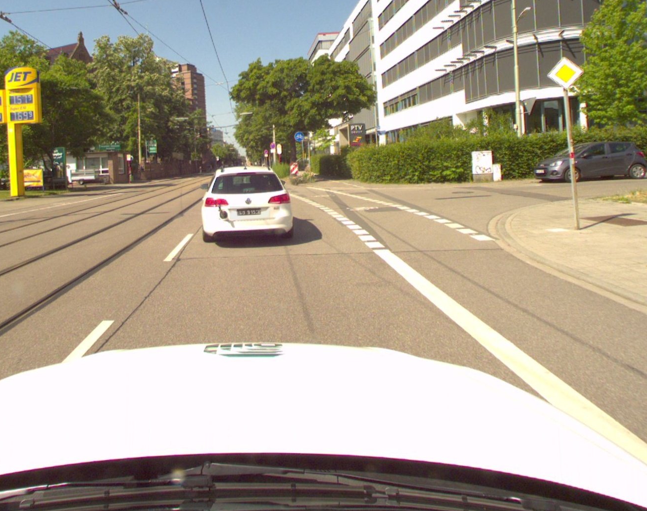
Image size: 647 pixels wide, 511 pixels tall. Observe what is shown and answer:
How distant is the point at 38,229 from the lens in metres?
12.1

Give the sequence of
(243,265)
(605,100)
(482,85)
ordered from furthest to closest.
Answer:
(482,85)
(605,100)
(243,265)

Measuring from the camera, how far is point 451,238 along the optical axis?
30.6ft

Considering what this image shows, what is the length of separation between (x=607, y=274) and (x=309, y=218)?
6.95 meters

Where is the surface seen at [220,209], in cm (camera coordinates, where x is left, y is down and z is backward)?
(174, -74, -791)

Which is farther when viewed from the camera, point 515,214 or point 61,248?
point 515,214

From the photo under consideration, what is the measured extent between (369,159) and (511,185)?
825 centimetres

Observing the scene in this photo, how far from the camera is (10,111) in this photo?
25375 mm

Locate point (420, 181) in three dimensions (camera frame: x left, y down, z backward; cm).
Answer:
(-447, -357, -2393)

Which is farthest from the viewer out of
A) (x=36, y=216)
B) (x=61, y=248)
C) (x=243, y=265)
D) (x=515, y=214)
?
(x=36, y=216)

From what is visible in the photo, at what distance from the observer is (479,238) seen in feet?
30.3

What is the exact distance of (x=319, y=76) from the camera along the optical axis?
3020 centimetres

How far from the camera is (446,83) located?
117ft

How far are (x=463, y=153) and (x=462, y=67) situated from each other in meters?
13.0

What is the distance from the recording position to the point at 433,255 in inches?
312

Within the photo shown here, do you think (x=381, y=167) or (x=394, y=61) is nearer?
(x=381, y=167)

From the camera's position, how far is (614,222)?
10.1 meters

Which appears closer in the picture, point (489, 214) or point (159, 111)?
point (489, 214)

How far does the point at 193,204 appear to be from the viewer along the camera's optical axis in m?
18.8

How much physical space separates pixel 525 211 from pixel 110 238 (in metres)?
9.52

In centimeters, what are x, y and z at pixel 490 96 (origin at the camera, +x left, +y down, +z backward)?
(-992, -956, -3005)

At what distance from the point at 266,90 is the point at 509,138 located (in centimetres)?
1554

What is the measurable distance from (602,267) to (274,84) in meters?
27.0
